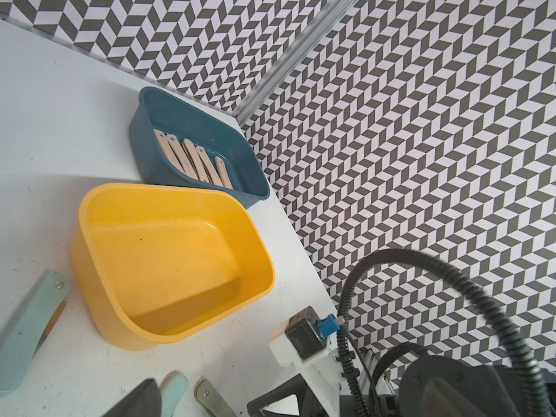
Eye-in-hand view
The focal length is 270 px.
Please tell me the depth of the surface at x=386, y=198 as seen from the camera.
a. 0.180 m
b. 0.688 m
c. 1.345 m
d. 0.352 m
b
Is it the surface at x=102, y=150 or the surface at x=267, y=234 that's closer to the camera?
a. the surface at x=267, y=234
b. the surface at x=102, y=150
b
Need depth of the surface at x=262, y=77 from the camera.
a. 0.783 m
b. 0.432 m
a
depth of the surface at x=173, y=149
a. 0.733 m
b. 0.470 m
b
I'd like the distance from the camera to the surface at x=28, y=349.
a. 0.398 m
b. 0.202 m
b
